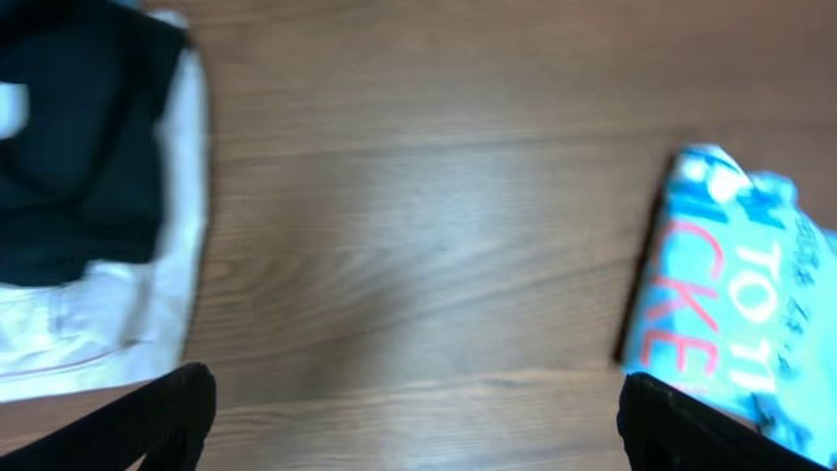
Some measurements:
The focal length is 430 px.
**Is 16 centimetres more than the distance from the fingertips to the shirt seen at column 733, row 314?**
No

